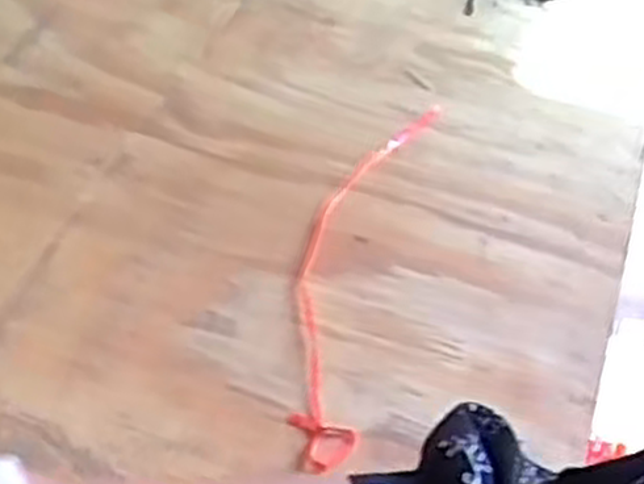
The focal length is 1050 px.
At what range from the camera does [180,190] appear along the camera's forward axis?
64.3 cm

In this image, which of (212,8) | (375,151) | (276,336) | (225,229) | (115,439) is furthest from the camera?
(212,8)

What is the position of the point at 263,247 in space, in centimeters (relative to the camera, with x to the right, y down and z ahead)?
(-3.4, 0.4, 62.0)

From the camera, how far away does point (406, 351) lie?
57.1 centimetres

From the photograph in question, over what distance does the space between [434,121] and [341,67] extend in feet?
0.28

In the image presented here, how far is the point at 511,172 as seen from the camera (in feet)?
2.26

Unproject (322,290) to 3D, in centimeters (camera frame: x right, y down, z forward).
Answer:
(0.0, 2.7, 59.4)

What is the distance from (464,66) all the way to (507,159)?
117 millimetres

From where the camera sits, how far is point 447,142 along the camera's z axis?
71.1cm

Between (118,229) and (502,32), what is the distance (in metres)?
0.39

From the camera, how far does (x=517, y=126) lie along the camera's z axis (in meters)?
0.73

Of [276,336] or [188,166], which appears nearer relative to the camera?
[276,336]

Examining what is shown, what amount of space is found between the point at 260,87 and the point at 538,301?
0.813 ft

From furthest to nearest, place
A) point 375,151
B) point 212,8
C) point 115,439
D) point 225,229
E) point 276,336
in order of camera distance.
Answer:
point 212,8 > point 375,151 > point 225,229 > point 276,336 > point 115,439

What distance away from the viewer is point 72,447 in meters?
0.49

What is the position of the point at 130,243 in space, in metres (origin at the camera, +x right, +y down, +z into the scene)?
(-0.109, 0.001, 0.600)

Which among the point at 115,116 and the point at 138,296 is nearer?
the point at 138,296

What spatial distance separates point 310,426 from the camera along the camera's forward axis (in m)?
0.52

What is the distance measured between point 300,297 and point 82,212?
0.14 meters

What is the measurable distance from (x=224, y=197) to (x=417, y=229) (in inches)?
4.73

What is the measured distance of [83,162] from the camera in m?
0.64

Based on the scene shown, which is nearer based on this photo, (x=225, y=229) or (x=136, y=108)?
(x=225, y=229)

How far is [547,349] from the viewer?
58.9 cm
